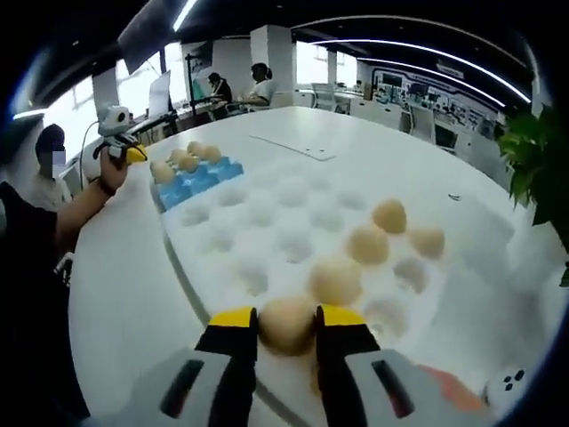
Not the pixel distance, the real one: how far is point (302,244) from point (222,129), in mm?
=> 678 mm
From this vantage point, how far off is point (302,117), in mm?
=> 741 mm
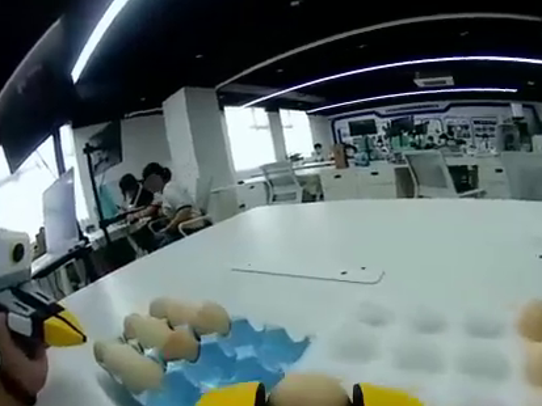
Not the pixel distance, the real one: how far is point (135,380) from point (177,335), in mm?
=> 62 mm
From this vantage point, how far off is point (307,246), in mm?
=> 565 mm
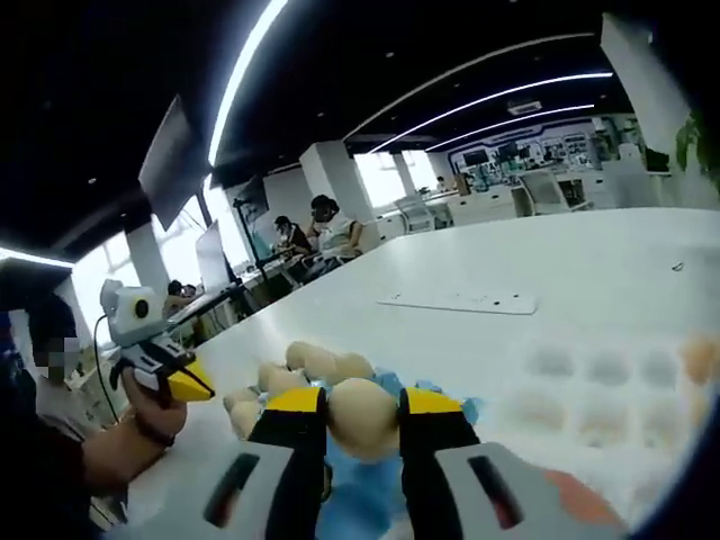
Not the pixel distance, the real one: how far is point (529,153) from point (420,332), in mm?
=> 6160 mm
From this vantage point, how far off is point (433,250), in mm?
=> 679 mm
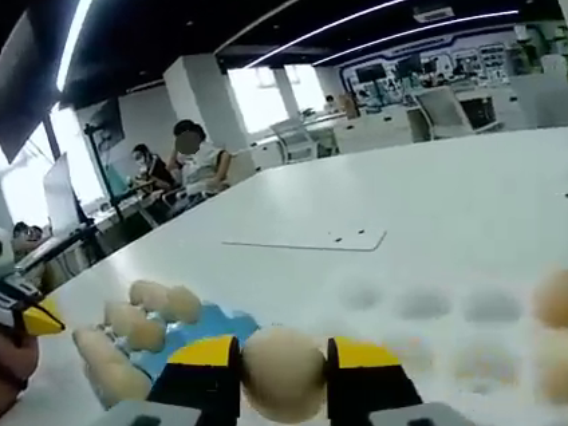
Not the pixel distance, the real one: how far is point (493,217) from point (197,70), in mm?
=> 4731 mm
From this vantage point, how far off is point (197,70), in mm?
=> 4041 mm
